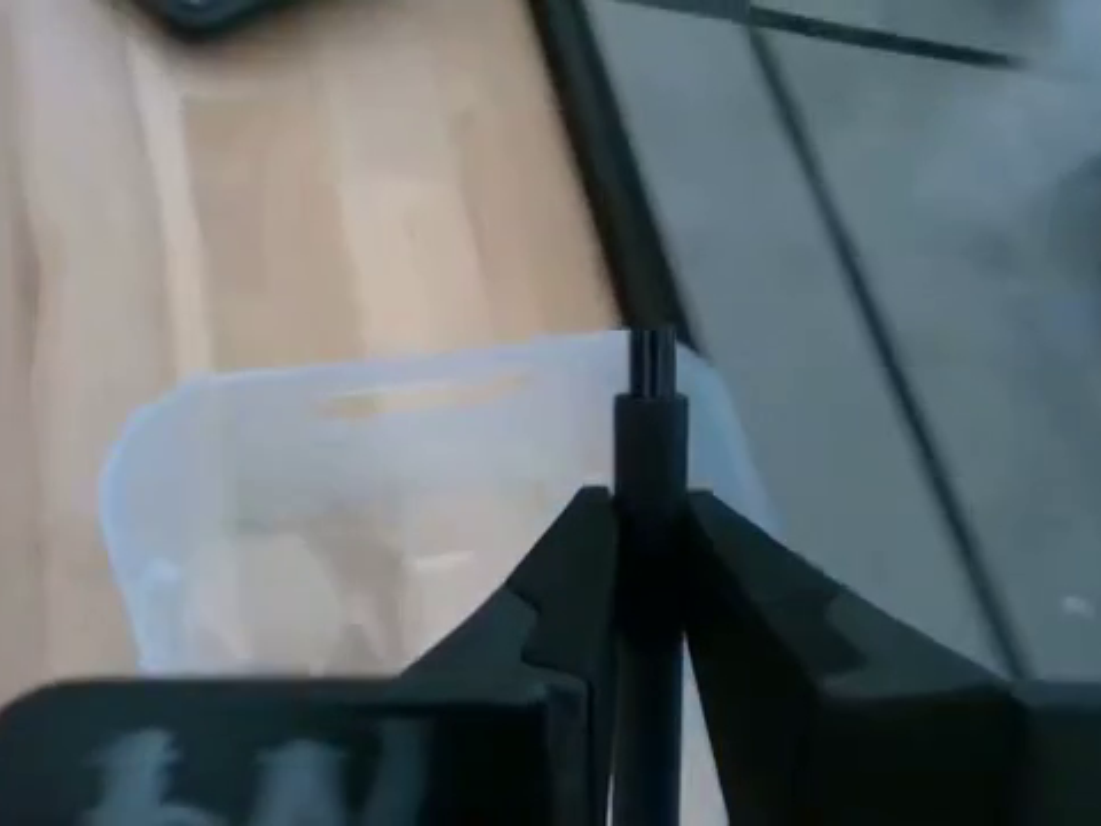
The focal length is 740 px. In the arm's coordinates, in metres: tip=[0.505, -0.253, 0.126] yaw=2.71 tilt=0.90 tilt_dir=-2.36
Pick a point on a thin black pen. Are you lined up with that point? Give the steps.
Thin black pen: pixel (650, 469)
Spot straight below the gripper: (635, 537)
Offset right in the picture ≈ -0.007 m, after correcting for the viewing angle (in raw pixels, the point is right of the landing spot)
Offset up in the picture ≈ 0.003 m
Picture right, in the arm's axes = (cos(yaw), sin(yaw)) = (cos(2.71), sin(2.71)) = (-0.908, 0.418)
Picture up, in the arm's axes = (-sin(yaw), cos(yaw)) = (-0.418, -0.908)
Move = offset right × picture right + offset up × picture up = -0.007 × (-0.908, 0.418) + 0.003 × (-0.418, -0.908) = (0.005, -0.006) m
Goal = tip + move = (0.505, -0.253) + (0.005, -0.006) = (0.510, -0.259) m
Distance to move = √(0.005² + (-0.006)²) = 0.008 m
Lined up (within 0.02 m)? 0.008 < 0.02, so yes
